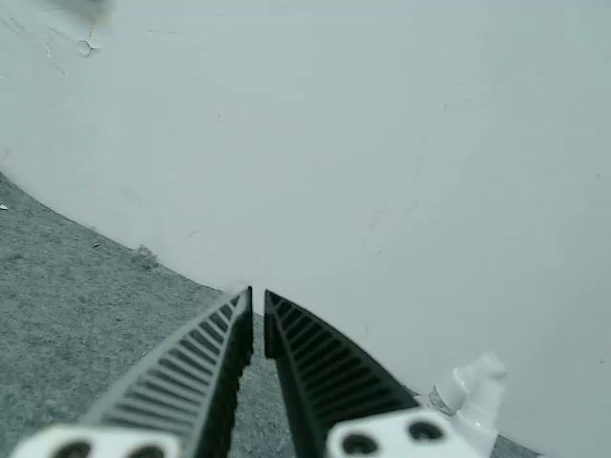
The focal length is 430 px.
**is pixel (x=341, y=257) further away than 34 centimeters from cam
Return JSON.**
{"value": true}

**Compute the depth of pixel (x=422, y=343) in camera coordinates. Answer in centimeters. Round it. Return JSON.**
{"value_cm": 45}

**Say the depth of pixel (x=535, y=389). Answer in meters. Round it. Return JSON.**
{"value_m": 0.44}

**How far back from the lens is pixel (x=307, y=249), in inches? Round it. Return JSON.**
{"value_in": 17}

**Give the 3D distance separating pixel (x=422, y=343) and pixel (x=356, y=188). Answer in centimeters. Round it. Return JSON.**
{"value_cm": 18}

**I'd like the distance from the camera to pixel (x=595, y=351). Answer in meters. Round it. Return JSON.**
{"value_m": 0.42}

